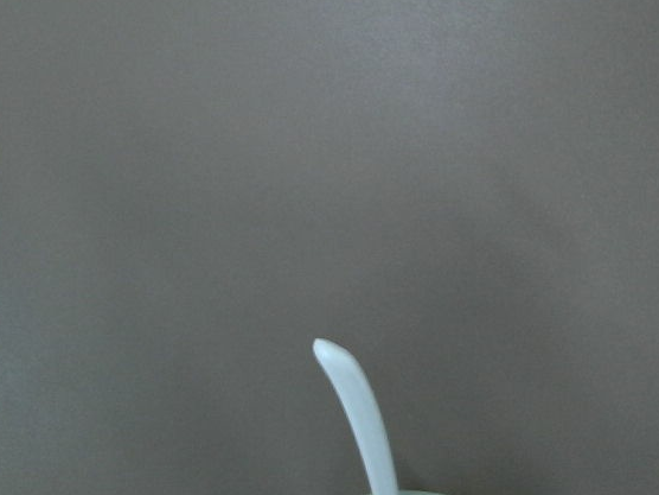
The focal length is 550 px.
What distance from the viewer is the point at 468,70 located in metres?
0.231

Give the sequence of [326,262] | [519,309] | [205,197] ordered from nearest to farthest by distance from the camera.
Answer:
[519,309]
[326,262]
[205,197]

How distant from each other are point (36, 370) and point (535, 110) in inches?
10.44

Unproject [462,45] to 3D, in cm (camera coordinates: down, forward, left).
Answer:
(-8.6, 23.3, -5.7)

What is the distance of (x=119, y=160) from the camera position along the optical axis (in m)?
0.277

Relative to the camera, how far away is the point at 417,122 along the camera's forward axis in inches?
9.25

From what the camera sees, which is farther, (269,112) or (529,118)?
(269,112)

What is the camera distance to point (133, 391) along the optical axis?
0.261 meters

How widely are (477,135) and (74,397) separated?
225 mm

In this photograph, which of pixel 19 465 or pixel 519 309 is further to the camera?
pixel 19 465

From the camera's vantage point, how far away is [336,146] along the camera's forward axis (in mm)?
245

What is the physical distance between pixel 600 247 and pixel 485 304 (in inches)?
1.92

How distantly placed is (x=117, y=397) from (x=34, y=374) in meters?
0.050

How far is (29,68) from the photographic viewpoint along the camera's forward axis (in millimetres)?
300

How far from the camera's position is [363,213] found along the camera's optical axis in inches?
9.37

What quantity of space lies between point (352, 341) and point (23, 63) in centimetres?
23.5

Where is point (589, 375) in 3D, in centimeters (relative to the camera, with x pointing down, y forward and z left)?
(4.9, 20.5, -9.9)

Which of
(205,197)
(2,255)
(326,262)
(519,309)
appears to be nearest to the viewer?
(519,309)

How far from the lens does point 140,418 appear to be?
0.259 m

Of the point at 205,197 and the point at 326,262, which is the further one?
the point at 205,197

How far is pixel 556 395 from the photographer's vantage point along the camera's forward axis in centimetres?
20.8

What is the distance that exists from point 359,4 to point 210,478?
22.4 cm

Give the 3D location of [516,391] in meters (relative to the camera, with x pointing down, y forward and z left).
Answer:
(0.056, 0.212, -0.073)
